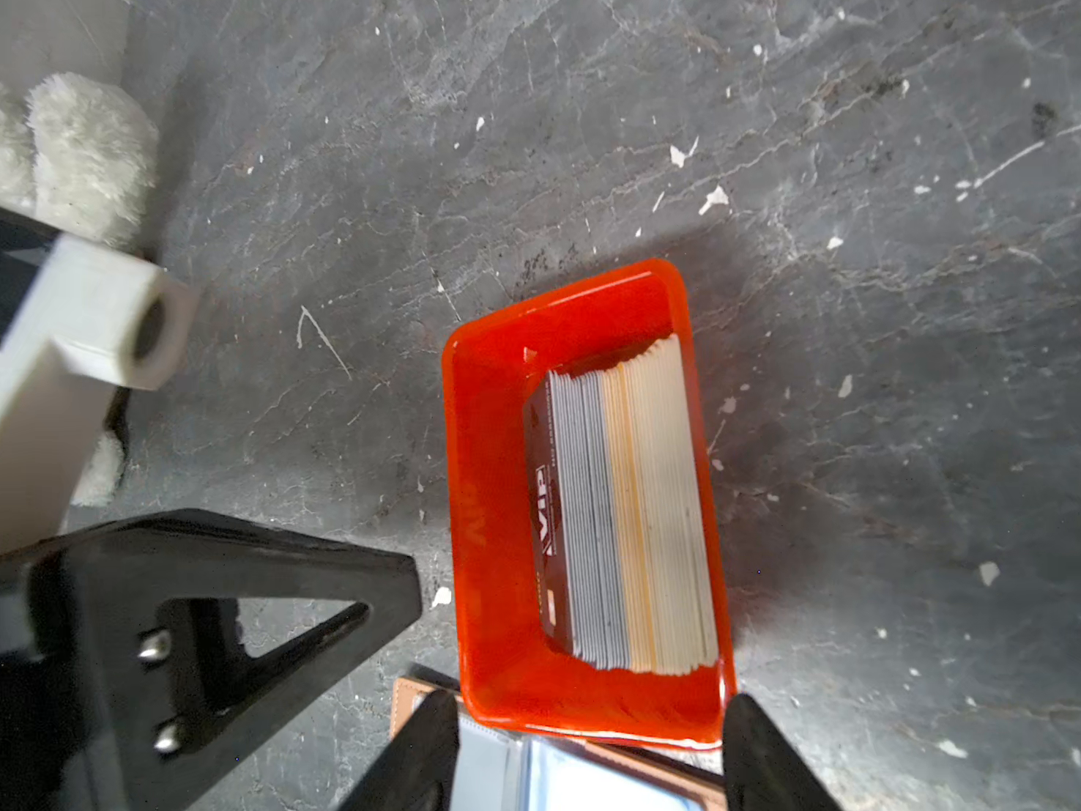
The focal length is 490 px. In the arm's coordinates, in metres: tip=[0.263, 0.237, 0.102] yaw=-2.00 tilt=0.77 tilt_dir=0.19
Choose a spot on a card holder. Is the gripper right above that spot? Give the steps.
Card holder: at (601, 809)
Where the gripper would land: (671, 651)
Gap right in the picture ≈ -0.041 m
Gap up in the picture ≈ -0.065 m
Picture right, in the arm's axes = (cos(yaw), sin(yaw)) = (cos(-2.00), sin(-2.00)) = (-0.416, -0.909)
Picture up, in the arm's axes = (-sin(yaw), cos(yaw)) = (0.909, -0.416)
Move = gap right × picture right + gap up × picture up = -0.041 × (-0.416, -0.909) + (-0.065) × (0.909, -0.416) = (-0.042, 0.064) m
Target = tip + move = (0.263, 0.237) + (-0.042, 0.064) = (0.221, 0.301) m
Length of the move = √((-0.042)² + 0.064²) = 0.077 m
Lined up (within 0.02 m)? 0.077 ≥ 0.02, so no
